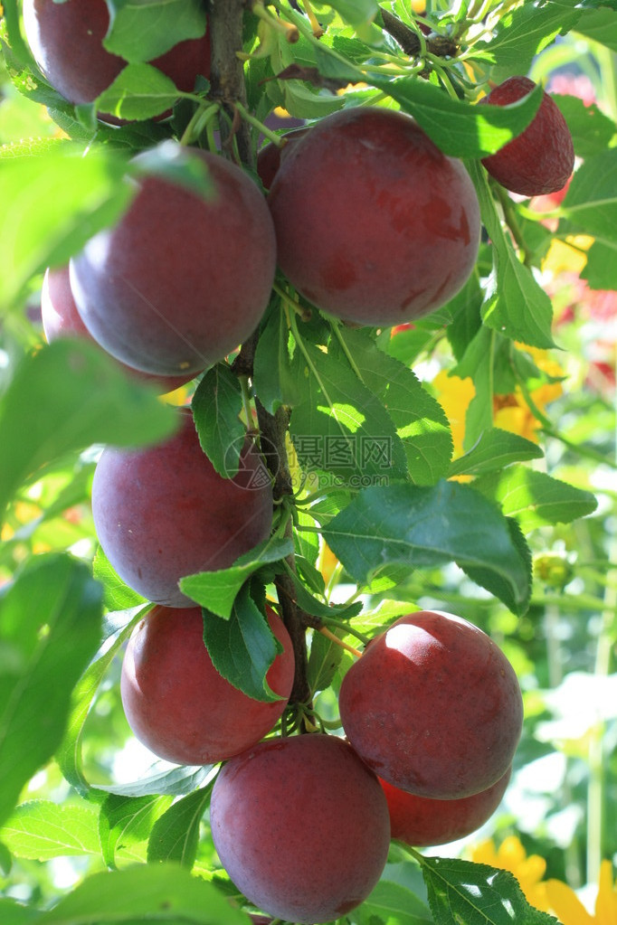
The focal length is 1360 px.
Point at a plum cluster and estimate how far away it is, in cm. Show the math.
Location: (198, 518)
Edge pixels: (204, 39), (340, 913)
Span in the image = sqrt((340 - 204)^2 + (913 - 39)^2) = 885 px
Actual span: about 21.6 cm
Distance from the camera = focal length * actual span / span in the image = 1360 * 21.6 / 885 = 33.2 cm
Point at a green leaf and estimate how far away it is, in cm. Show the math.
Location: (429, 534)
Edge pixels: (333, 520), (520, 552)
Span in the image = sqrt((520 - 333)^2 + (552 - 520)^2) = 190 px
Actual span: about 4.2 cm
Distance from the camera = focal length * actual span / span in the image = 1360 * 4.2 / 190 = 30.1 cm
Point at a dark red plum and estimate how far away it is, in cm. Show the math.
Location: (179, 273)
Edge pixels: (108, 351), (257, 188)
Span in the image = sqrt((257 - 108)^2 + (351 - 188)^2) = 221 px
Actual span: about 4.7 cm
Distance from the camera = focal length * actual span / span in the image = 1360 * 4.7 / 221 = 28.9 cm
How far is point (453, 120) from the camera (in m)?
0.301
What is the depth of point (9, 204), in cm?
21.4
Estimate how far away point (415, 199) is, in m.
0.305
